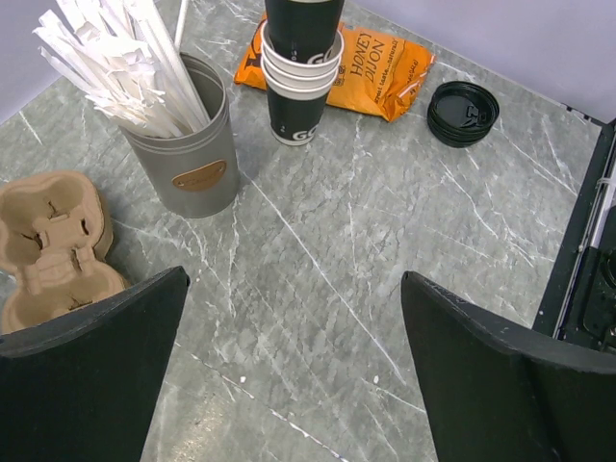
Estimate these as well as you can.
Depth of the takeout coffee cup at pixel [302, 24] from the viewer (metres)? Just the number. 0.340
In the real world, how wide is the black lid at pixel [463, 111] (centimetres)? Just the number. 9.0
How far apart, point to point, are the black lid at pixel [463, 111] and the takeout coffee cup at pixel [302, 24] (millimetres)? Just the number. 291
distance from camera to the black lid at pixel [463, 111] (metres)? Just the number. 0.526
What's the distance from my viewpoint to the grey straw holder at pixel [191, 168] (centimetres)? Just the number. 36.6
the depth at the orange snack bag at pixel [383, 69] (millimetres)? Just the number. 554
